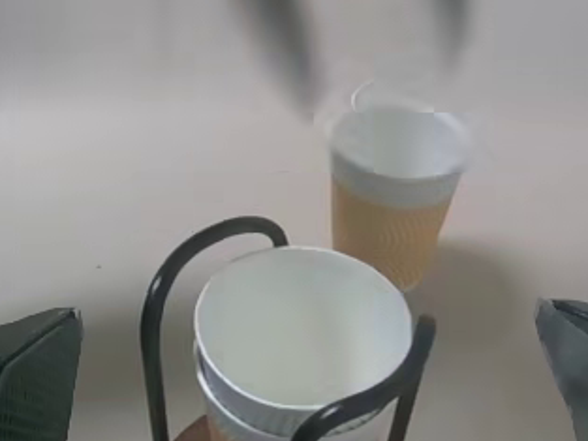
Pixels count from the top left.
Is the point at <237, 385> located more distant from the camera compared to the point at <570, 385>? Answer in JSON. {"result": true}
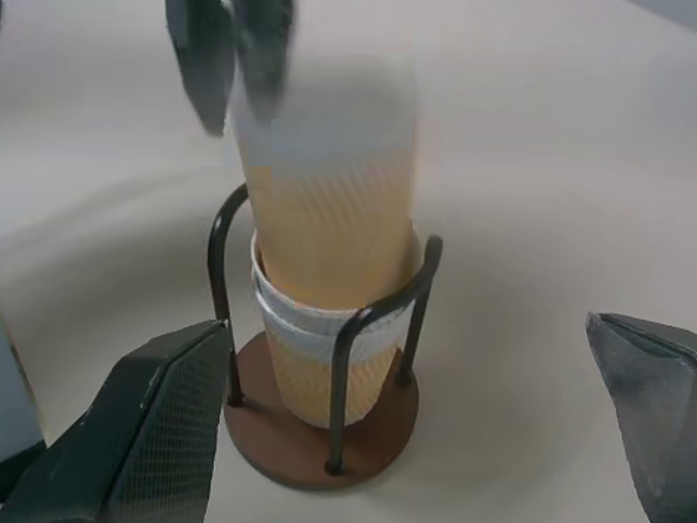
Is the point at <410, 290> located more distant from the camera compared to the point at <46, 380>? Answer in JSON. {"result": false}
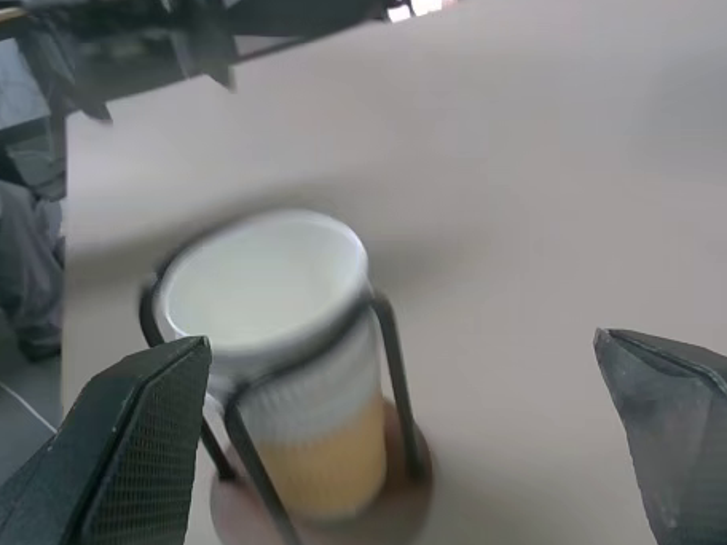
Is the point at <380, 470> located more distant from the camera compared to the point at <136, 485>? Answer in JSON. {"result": true}
